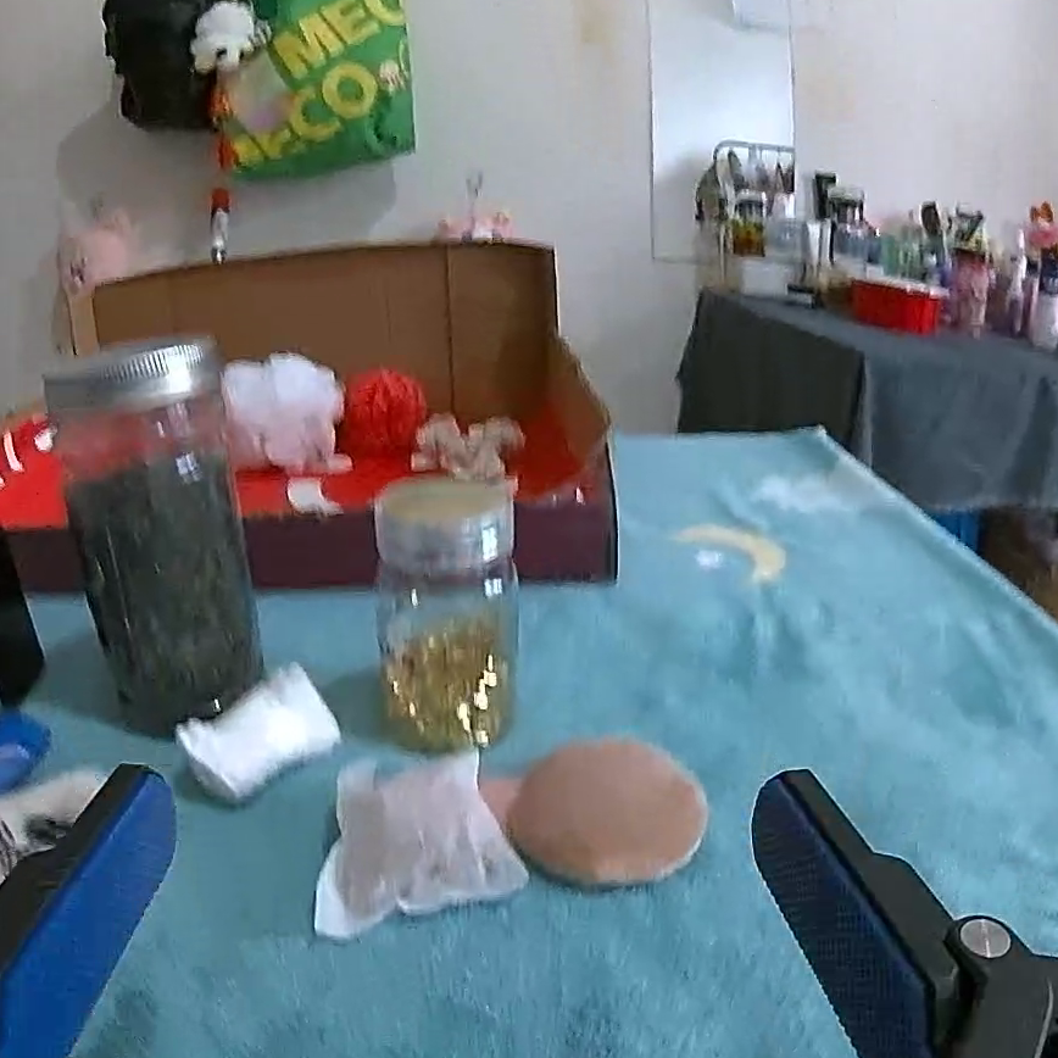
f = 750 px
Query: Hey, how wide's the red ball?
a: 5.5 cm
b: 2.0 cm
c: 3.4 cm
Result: a
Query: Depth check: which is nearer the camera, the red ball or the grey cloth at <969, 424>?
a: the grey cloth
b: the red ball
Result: b
